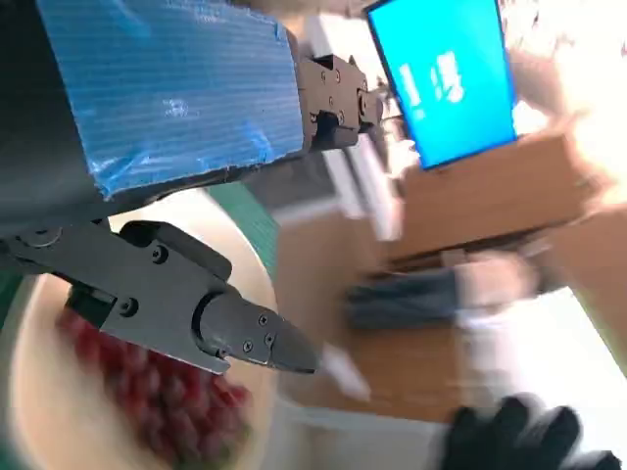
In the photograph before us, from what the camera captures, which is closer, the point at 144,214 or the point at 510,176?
the point at 144,214

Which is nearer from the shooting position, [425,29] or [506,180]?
[425,29]

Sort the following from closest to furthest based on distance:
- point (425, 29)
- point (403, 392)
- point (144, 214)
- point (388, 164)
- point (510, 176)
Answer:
1. point (144, 214)
2. point (425, 29)
3. point (388, 164)
4. point (403, 392)
5. point (510, 176)

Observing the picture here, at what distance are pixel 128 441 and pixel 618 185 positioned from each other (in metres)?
3.960

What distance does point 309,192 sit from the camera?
66.33 inches

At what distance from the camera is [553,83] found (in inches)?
148.51

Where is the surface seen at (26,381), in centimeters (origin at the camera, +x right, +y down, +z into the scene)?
(-14.8, 7.5, 19.7)

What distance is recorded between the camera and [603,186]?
3.188 metres

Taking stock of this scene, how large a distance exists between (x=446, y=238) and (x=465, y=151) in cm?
194.8

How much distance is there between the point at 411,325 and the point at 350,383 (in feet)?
5.754

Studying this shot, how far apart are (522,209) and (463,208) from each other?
426mm

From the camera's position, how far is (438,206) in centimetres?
317.2

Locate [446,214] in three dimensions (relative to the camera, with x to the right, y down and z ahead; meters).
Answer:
(1.094, -0.184, 3.133)

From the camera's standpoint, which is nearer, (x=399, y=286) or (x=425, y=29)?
(x=425, y=29)

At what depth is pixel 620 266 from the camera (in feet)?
7.592

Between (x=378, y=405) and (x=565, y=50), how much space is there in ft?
12.268

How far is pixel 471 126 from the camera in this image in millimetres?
1210

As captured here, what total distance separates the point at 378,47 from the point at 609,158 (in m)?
3.388

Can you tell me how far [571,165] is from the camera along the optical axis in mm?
2892

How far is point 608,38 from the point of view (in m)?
3.471

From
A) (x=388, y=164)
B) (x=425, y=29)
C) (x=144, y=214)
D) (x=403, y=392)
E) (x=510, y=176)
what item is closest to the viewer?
(x=144, y=214)

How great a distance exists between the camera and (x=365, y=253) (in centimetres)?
363.2

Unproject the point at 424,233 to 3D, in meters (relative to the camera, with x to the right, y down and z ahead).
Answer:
(0.928, -0.033, 3.168)
